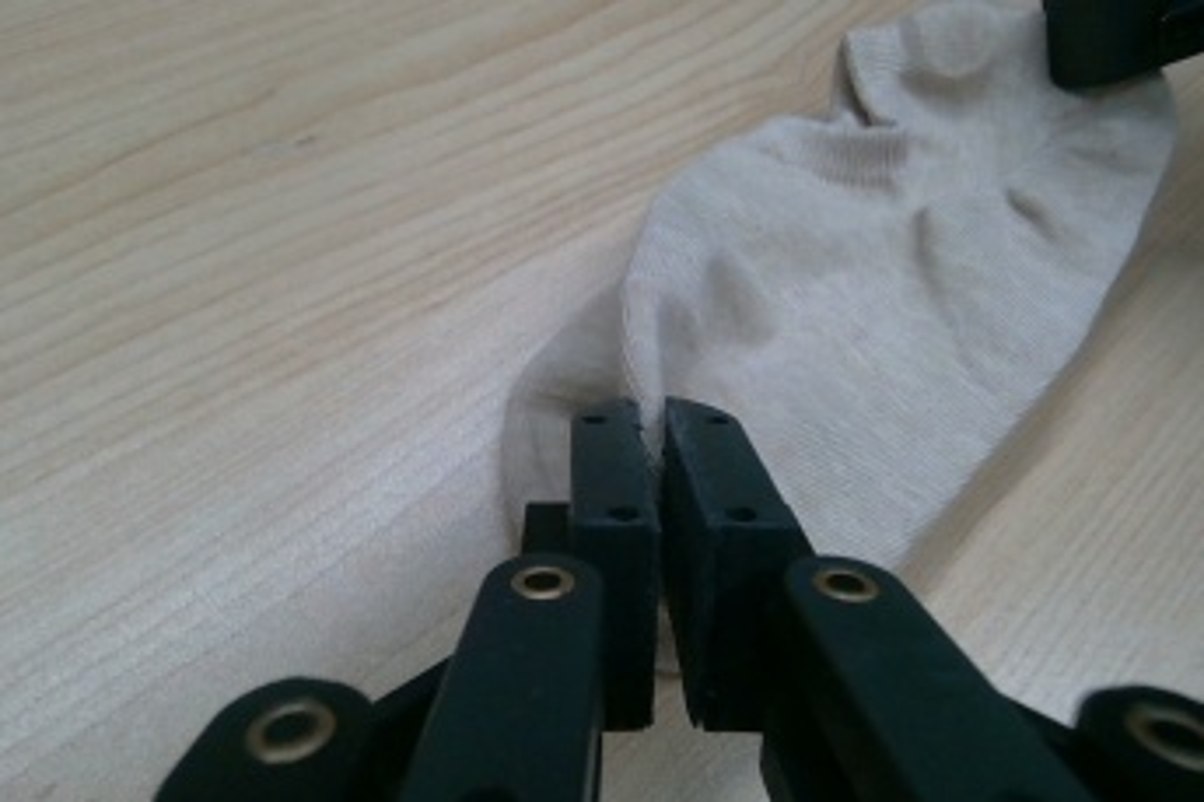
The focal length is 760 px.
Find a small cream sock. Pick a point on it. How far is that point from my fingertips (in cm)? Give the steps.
Where the fingertips would meet: at (639, 471), depth ≈ 11.4 cm
Small cream sock: at (887, 246), depth ≈ 17.6 cm
Ahead = object depth - fingertip depth = 17.6 - 11.4 = 6.2 cm
Right of the fingertips ≈ 6.3 cm
Down from the fingertips ≈ -4.8 cm
Straight-line distance = sqrt(ahead^2 + right^2 + down^2) = sqrt(6.2^2 + 6.3^2 + (-4.8)^2) = 10.1 cm
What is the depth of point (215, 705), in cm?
12.1
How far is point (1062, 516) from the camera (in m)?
0.158
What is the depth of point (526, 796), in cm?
4.9
